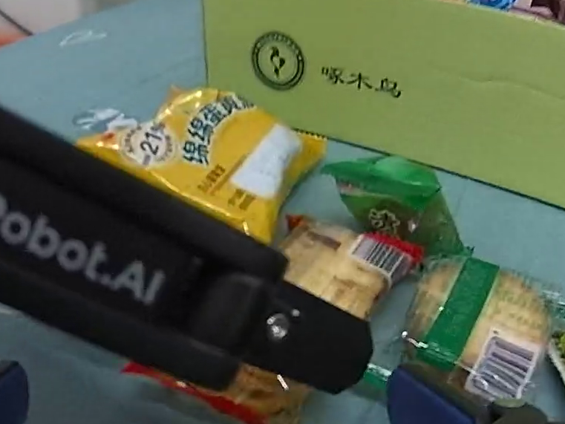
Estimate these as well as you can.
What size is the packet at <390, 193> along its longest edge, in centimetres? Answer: I'd guess 5.8 cm.
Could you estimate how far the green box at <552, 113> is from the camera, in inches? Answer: The depth is 8.8 in.
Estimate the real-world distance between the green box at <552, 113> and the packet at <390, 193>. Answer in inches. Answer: Approximately 4.2 in.
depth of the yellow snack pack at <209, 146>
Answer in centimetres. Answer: Depth: 22.4 cm.
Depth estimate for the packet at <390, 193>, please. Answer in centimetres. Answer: Looks like 20.0 cm.
